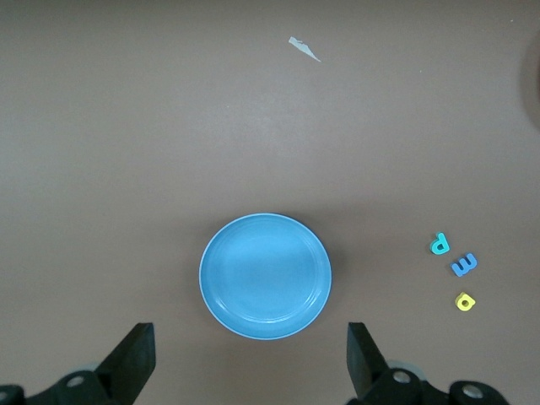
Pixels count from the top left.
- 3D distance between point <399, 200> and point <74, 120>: 50.1 centimeters
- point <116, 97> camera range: 47.7 centimeters
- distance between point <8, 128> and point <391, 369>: 59.9 centimeters
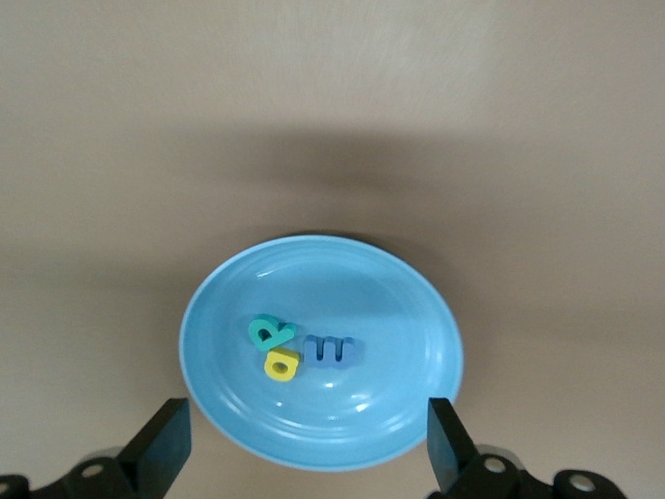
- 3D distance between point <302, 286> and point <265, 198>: 6.6 centimeters
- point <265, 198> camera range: 26.5 centimeters
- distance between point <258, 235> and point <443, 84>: 15.0 centimeters
